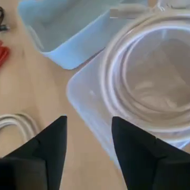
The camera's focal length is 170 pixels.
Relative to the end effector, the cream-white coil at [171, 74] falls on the right.
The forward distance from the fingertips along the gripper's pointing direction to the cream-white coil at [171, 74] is 15.4 centimetres.
